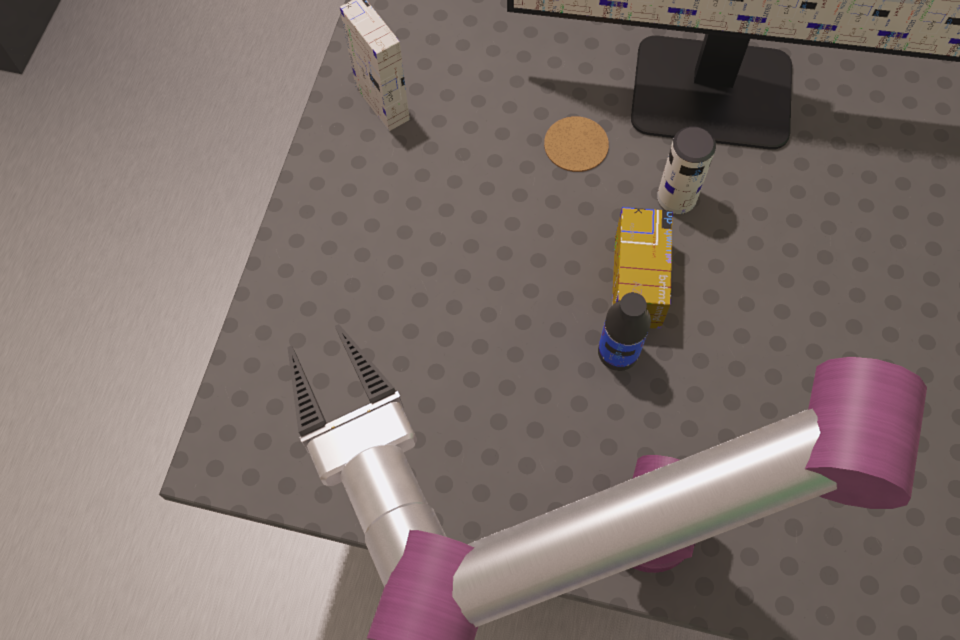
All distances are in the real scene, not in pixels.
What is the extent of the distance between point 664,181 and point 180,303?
127.1 centimetres

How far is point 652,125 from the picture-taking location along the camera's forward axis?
4.519 feet

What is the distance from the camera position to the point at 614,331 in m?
1.15

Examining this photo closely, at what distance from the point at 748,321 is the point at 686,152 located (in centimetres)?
23.2

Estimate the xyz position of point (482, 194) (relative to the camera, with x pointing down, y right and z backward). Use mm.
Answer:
(-171, 3, -1347)

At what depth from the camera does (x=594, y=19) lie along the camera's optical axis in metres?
1.30

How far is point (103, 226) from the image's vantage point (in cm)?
225.7

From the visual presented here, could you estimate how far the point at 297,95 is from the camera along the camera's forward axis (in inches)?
94.39

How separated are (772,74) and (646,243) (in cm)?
37.6

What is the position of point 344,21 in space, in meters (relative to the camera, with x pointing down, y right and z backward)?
(-0.386, -0.175, -1.284)

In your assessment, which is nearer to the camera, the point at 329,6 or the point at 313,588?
the point at 313,588

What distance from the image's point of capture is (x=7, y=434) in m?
2.06

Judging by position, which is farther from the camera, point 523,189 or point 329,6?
point 329,6

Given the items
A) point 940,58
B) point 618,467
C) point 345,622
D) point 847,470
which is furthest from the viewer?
point 345,622

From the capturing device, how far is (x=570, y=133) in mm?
1381

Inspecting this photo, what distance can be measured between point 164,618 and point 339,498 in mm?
924

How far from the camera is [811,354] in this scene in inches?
49.14
